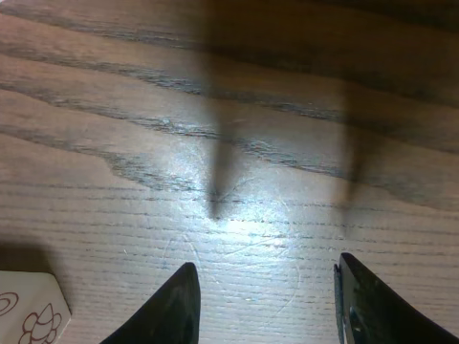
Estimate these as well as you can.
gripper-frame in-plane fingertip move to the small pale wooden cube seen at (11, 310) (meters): 0.093 left, 0.025 down
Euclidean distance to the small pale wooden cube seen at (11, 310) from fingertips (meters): 0.097
